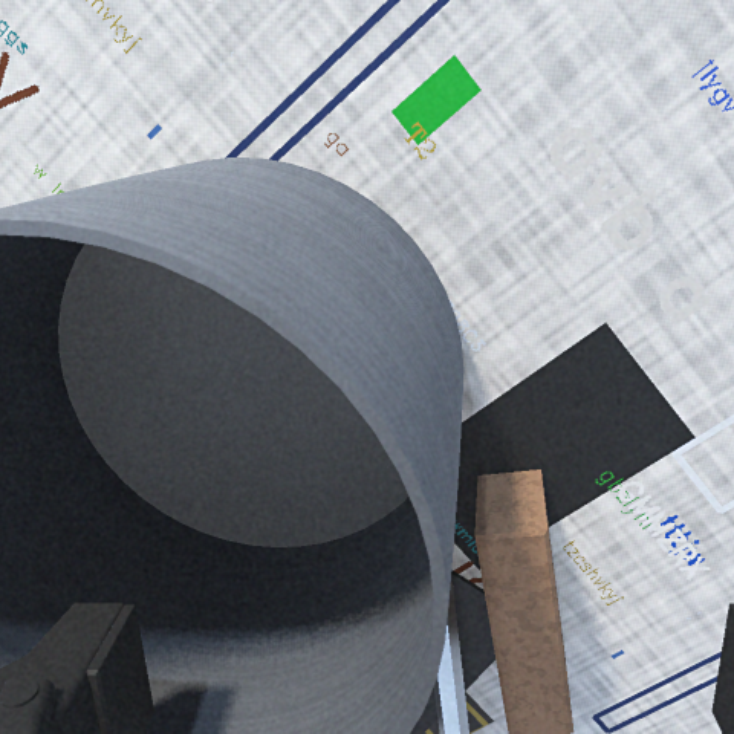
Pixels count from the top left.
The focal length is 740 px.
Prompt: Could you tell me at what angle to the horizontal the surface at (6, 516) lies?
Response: 89 degrees

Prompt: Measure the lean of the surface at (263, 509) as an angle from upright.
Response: 90 degrees

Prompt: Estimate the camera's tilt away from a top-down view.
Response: 24 degrees

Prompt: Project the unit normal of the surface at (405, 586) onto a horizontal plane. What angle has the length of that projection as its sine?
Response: 89 degrees

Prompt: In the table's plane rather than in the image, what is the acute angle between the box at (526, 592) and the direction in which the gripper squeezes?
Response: 81 degrees

